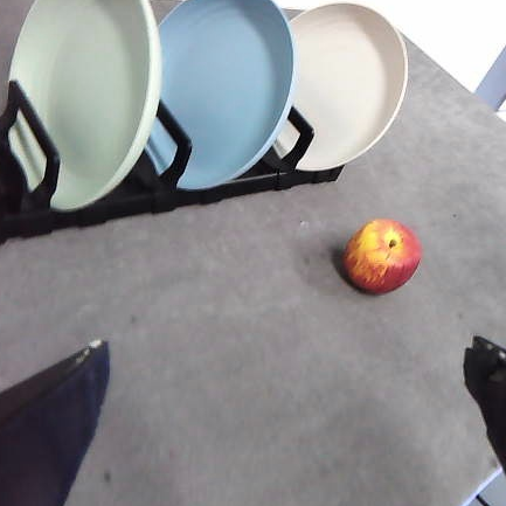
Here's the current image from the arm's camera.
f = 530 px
which side of the image does the apple need to move toward to line up with the gripper?
Answer: left
As the image shows it, is the apple left or right of the rack at x=9, y=210?
Answer: right
Will moving the gripper forward by 21 in overshoot the rack at x=9, y=210 at the fingertips? Write 1 for yes and 0 for no.
Answer: 1
